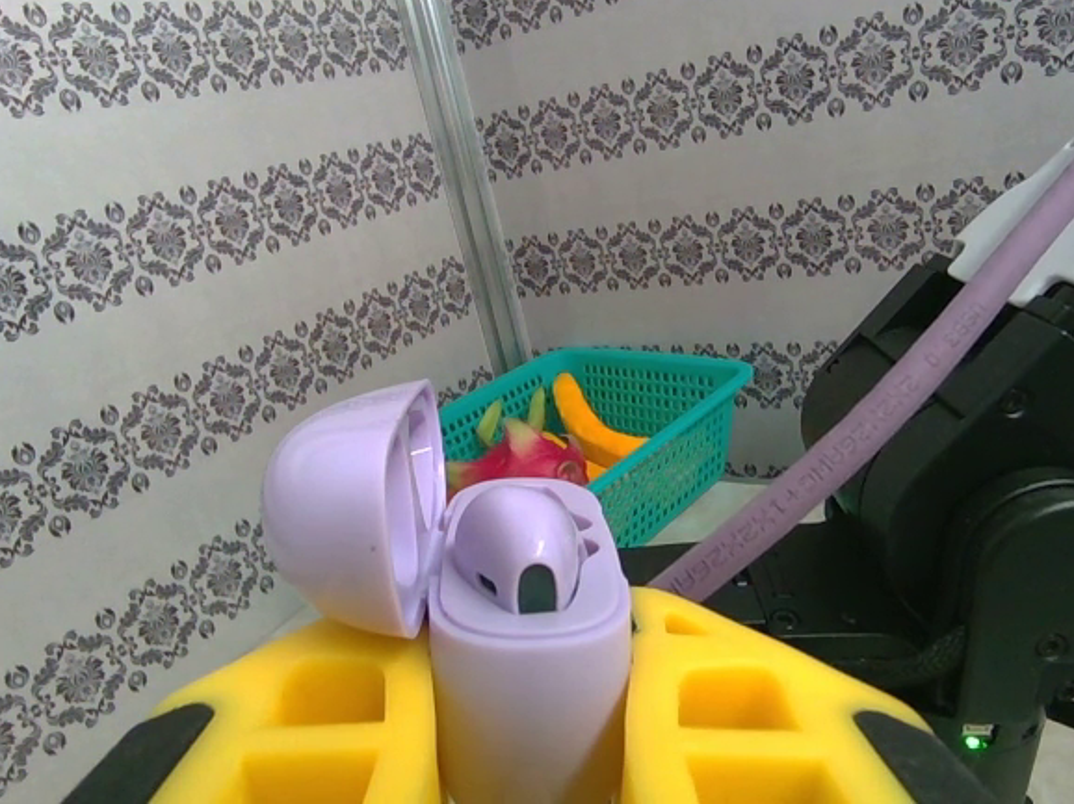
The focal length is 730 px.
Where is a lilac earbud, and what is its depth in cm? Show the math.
Location: (521, 552)
Opposite edges: (457, 527), (579, 568)
Apparent span = sqrt((579 - 457)^2 + (568 - 527)^2) = 129 px
Real span ≈ 1.3 cm
Distance = focal length * real span / apparent span = 730 * 1.3 / 129 = 7.4 cm
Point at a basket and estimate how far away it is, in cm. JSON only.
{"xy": [684, 422], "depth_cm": 58.2}
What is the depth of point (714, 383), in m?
0.69
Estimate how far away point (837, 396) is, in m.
0.20
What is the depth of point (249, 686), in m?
0.07
